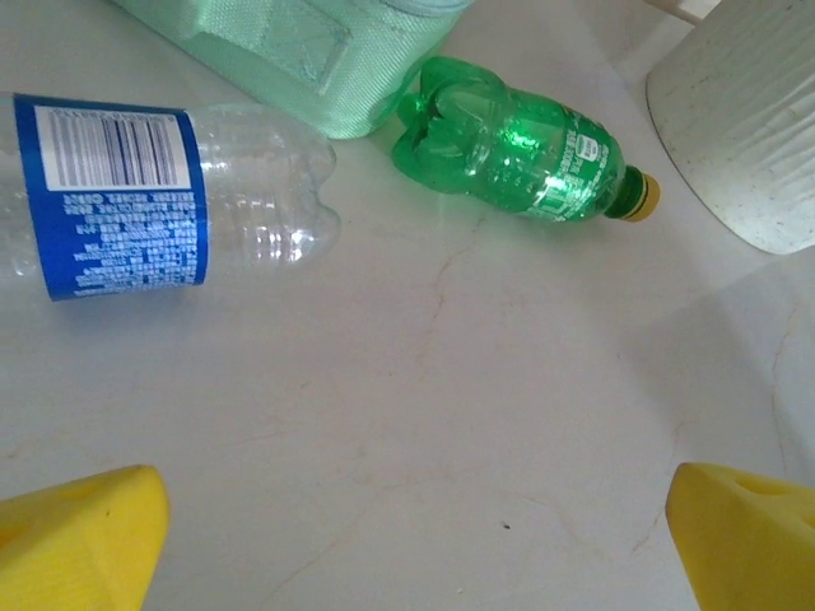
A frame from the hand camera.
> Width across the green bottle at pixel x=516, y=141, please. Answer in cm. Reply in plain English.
The span of the green bottle at pixel x=516, y=141 from edge to edge is 5.6 cm.
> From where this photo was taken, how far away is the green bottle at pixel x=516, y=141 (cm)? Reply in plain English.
The green bottle at pixel x=516, y=141 has a depth from the camera of 23.3 cm.
